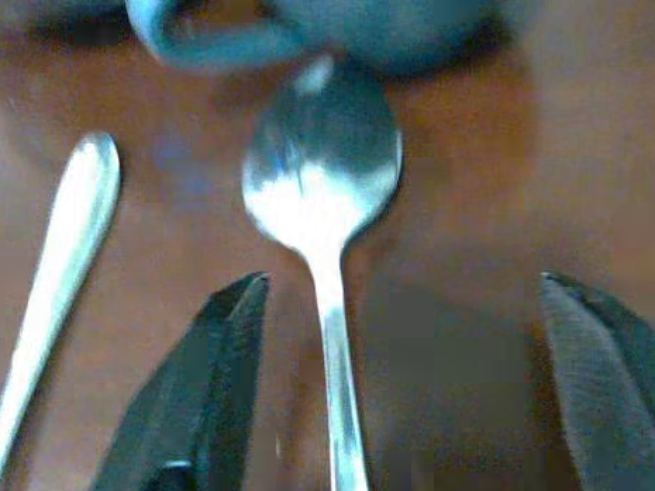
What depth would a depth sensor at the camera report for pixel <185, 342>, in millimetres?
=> 88 millimetres
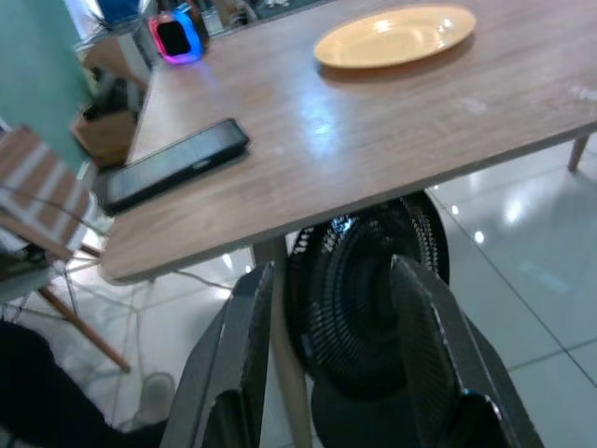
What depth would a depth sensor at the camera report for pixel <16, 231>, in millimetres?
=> 769 millimetres
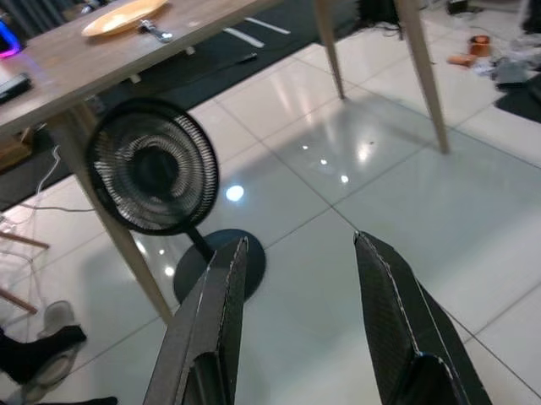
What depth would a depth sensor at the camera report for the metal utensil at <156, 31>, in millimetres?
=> 649 millimetres
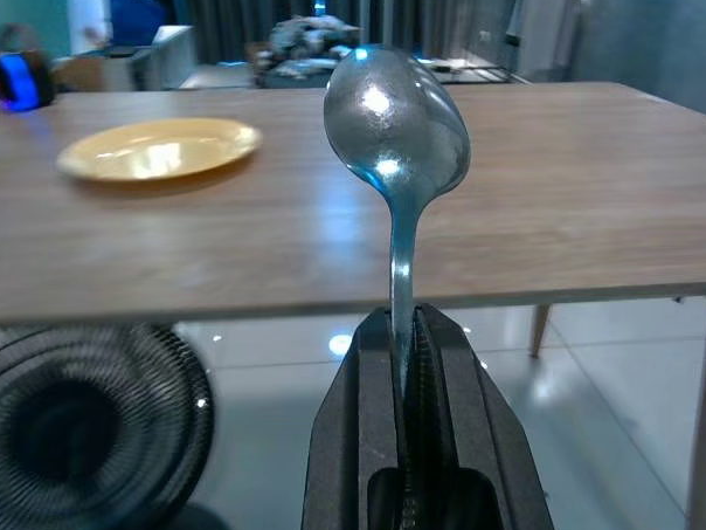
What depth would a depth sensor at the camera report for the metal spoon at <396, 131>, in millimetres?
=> 122 millimetres
